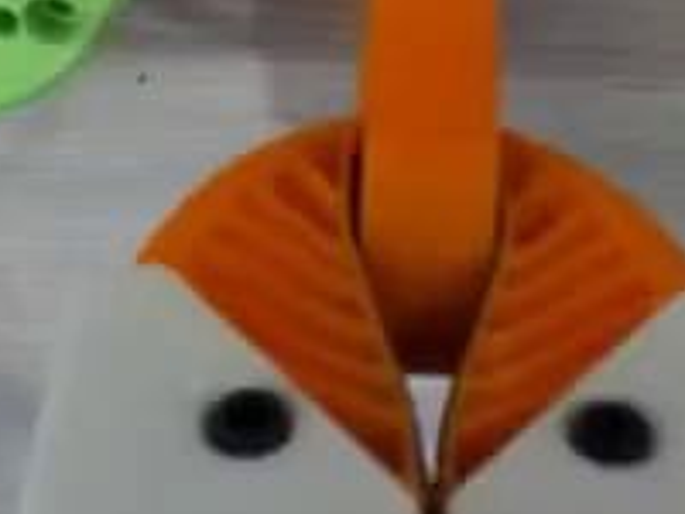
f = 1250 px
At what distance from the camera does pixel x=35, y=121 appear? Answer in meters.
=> 0.26 meters
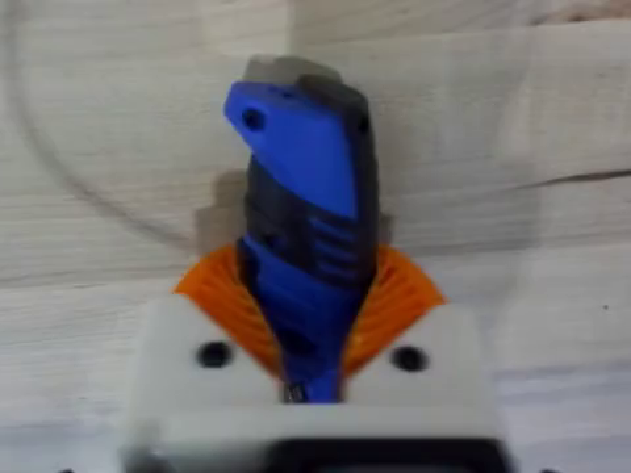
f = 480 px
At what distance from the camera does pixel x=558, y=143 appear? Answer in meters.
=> 0.19 meters
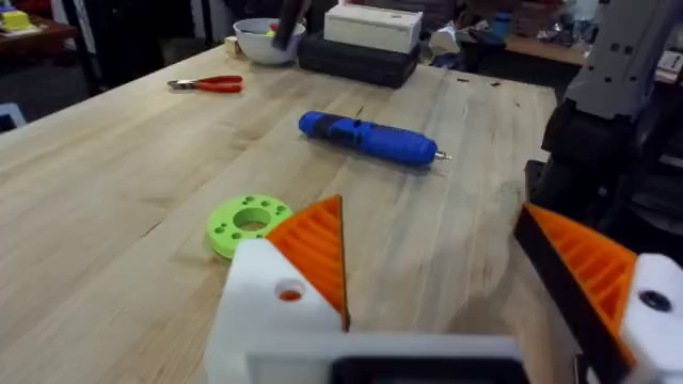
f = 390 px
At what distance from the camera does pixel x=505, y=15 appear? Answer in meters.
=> 1.64 meters
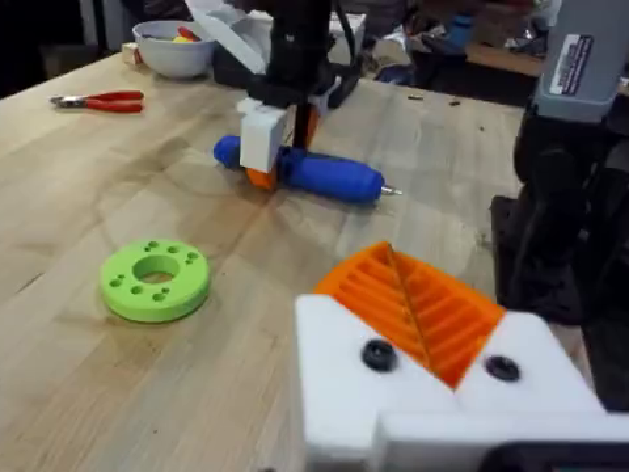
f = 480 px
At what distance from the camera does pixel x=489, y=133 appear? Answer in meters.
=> 0.79 meters
